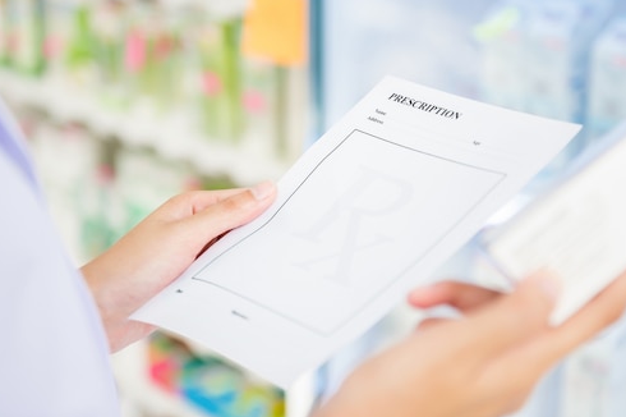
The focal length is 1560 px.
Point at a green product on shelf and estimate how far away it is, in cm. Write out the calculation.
Position in the image: (221, 81)
Edge pixels: (219, 23), (224, 140)
Span in pixels = √((224 - 219)² + (140 - 23)²) = 117 px
True span ≈ 17.9 cm
Depth = focal length × true span / span in pixels = 1560 × 17.9 / 117 = 238.7 cm
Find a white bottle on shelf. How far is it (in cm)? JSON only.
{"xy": [613, 77], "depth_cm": 188.2}
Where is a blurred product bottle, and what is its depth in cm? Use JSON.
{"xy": [552, 54], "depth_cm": 192.7}
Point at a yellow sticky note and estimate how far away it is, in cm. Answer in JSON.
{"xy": [276, 24], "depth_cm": 216.8}
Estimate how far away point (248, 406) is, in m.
2.480
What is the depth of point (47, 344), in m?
1.215
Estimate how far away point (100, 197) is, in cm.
273.3
